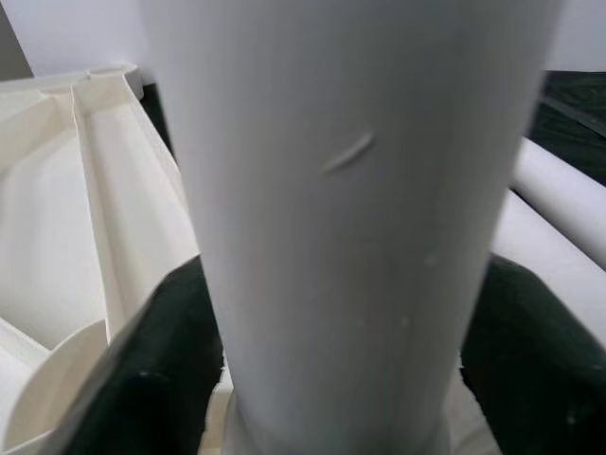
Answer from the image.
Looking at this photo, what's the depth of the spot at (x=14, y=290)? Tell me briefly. From the lens, the spot at (x=14, y=290) is about 0.162 metres away.
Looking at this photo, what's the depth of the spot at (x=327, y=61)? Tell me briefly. From the lens, the spot at (x=327, y=61) is about 0.038 metres away.
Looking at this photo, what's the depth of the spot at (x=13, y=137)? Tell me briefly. From the lens, the spot at (x=13, y=137) is about 0.310 metres away.
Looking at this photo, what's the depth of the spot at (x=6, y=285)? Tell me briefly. From the lens, the spot at (x=6, y=285) is about 0.165 metres away.
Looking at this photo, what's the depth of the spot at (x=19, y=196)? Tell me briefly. From the lens, the spot at (x=19, y=196) is about 0.244 metres away.
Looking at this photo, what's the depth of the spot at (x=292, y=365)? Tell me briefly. From the lens, the spot at (x=292, y=365) is about 0.054 metres away.
